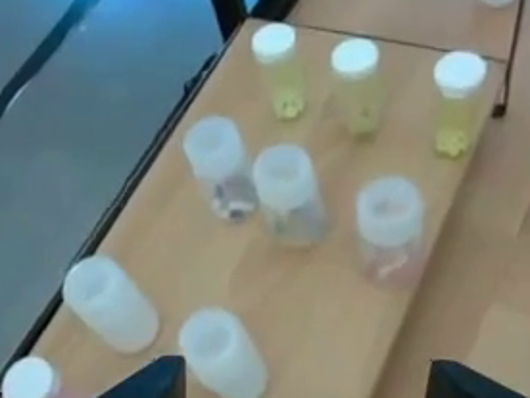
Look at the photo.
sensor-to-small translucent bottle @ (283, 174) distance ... 12.9 inches
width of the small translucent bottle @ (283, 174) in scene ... 1.2 inches
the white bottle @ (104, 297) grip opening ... 1.3 inches
